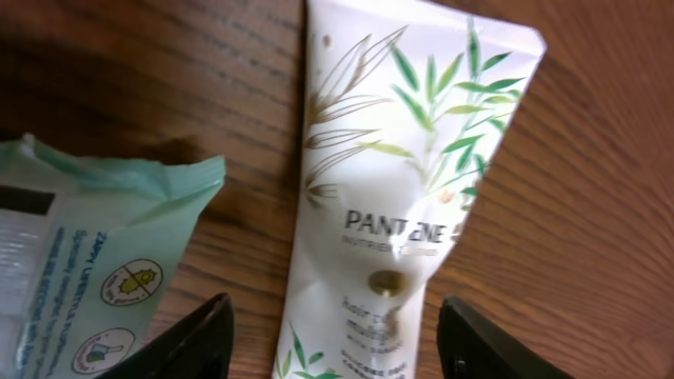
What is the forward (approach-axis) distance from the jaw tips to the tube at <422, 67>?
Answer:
1.5 inches
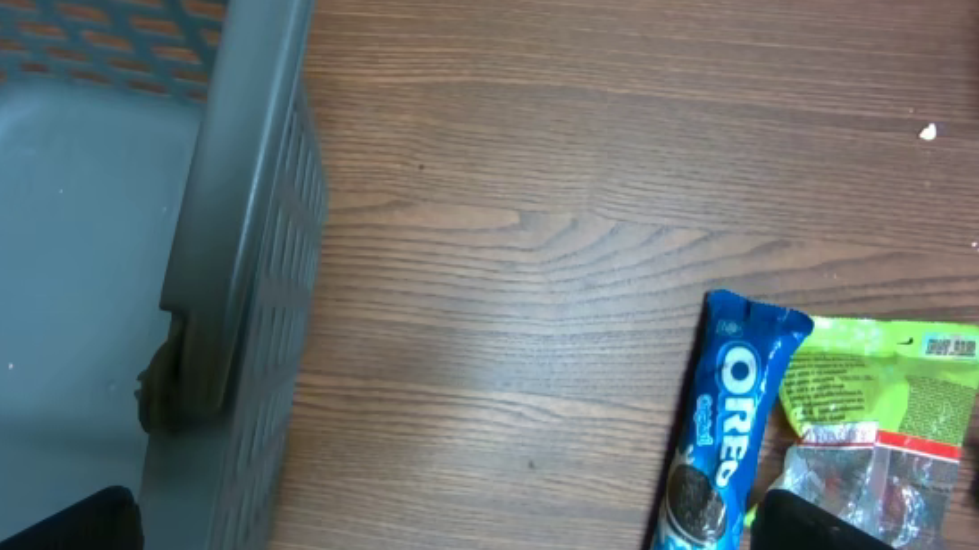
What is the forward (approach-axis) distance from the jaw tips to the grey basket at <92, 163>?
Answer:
12.5 inches
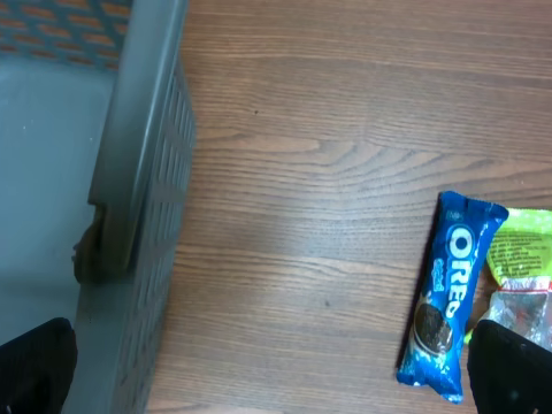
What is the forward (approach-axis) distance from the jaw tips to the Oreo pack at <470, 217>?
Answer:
10.0 inches
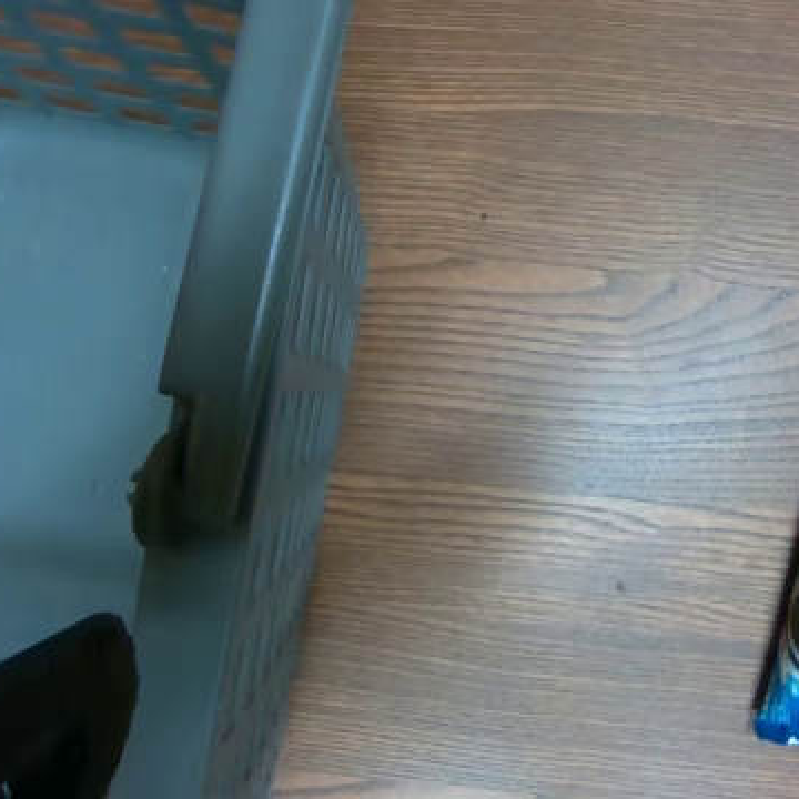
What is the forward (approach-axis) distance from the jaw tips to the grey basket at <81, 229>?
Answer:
12.3 inches
